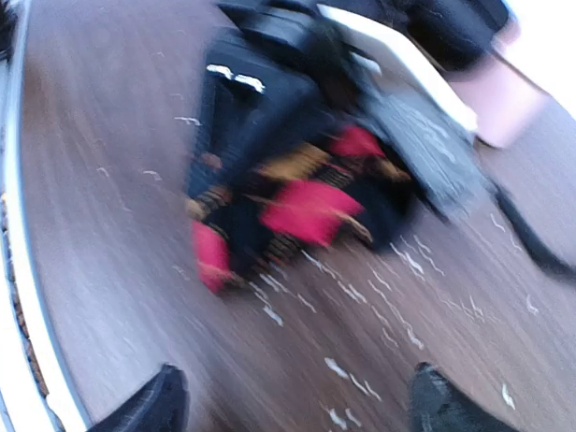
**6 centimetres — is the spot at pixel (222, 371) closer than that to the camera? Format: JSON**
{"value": false}

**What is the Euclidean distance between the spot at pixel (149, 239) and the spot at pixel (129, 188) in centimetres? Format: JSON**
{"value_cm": 3.7}

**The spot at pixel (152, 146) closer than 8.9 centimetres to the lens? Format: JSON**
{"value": false}

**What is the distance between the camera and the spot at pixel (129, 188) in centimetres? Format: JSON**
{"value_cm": 16.9}

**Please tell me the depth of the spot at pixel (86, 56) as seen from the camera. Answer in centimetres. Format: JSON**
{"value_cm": 23.5}

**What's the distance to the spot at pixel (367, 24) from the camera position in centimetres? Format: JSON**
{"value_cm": 10.9}

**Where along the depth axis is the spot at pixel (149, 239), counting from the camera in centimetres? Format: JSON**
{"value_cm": 15.5}

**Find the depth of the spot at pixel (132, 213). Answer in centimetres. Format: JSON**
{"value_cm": 16.1}

